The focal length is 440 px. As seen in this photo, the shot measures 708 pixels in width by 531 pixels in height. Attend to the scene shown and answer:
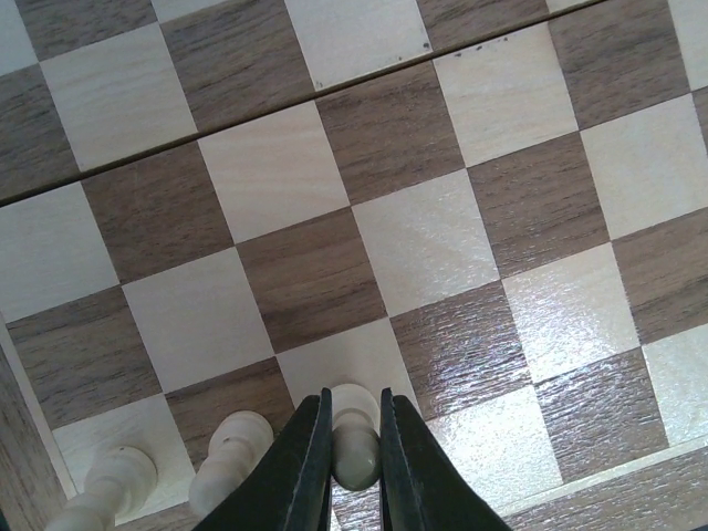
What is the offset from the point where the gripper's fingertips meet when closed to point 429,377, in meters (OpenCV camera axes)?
(0.019, -0.005, 0.018)

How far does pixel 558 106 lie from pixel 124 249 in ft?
0.376

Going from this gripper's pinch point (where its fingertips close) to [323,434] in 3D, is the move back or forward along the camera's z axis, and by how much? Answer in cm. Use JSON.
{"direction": "back", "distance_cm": 2.2}

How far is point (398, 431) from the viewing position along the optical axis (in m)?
0.072

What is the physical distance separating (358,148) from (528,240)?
0.049m

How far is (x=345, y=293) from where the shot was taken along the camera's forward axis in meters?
0.111

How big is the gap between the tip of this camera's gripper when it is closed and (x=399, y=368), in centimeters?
2.1

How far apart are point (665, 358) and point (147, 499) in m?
0.142

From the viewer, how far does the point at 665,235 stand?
0.112 meters

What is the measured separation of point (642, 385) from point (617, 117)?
7.1 cm

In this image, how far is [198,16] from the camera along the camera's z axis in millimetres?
105

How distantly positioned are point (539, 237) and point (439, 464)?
0.231 ft

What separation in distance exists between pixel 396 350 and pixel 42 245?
3.65 inches

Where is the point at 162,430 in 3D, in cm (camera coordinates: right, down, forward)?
(-5.0, 4.2, 11.2)

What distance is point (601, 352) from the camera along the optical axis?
0.114 m

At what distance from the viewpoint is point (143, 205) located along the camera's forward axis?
107mm

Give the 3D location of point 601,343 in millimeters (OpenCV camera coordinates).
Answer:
(65, 20, 114)

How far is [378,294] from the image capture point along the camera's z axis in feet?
0.364

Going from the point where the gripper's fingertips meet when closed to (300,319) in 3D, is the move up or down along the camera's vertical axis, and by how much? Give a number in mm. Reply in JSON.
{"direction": "up", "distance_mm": 20}

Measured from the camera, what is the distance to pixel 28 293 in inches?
4.25

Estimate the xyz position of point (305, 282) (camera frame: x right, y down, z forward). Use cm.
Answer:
(-1.3, 0.4, 11.0)

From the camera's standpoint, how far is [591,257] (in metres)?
0.112
